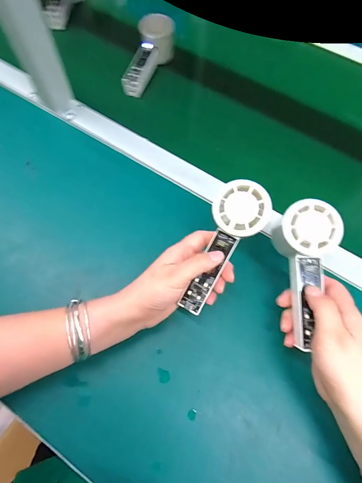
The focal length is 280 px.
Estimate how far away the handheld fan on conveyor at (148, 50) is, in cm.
51.7
